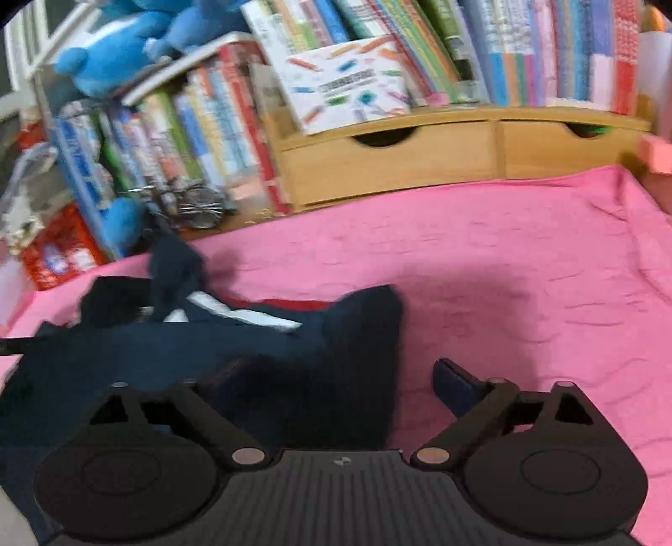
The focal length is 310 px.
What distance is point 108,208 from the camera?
381 mm

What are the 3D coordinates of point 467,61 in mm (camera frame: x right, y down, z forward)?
(142, -260, 264)

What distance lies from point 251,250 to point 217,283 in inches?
2.09

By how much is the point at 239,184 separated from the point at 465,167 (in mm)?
263

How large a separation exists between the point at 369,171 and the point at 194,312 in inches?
8.84

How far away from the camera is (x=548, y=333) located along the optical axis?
0.494 feet

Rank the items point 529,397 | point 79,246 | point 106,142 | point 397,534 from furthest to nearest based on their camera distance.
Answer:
point 79,246 → point 106,142 → point 529,397 → point 397,534

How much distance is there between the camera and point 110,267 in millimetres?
407

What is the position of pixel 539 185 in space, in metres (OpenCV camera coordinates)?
(0.211, -0.112, 0.274)

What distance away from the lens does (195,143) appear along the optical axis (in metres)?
0.364

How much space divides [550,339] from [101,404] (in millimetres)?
203

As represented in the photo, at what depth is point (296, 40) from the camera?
0.285 meters

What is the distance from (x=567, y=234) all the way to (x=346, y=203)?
0.228 m

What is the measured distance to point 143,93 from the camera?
0.293 metres

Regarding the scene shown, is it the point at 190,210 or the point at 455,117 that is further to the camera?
the point at 190,210

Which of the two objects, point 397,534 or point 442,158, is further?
point 442,158

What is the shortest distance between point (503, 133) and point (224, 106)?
32.5 cm

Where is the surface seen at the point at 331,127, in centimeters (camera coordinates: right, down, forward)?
(-1.1, -17.0, 29.7)

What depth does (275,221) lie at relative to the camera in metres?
0.357

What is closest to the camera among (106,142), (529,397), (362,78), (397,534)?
(397,534)

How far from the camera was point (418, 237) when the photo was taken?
0.254m

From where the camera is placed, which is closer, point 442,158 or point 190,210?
point 442,158

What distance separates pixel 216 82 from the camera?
0.983ft
